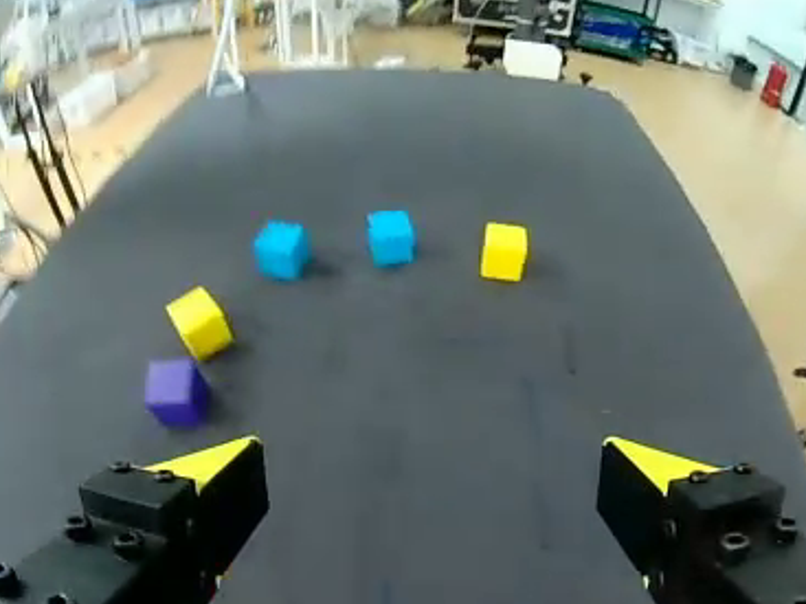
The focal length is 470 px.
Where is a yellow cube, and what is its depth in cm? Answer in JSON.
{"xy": [198, 319], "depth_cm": 26.9}
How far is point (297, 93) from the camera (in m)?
0.597
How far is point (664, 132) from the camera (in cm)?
245.7
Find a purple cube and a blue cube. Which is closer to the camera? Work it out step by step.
Purple cube: pixel (178, 396), depth ≈ 22.7 cm
Blue cube: pixel (282, 244), depth ≈ 32.7 cm
Compare the depths: 22.7 < 32.7
Closer: purple cube
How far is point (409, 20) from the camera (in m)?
3.656
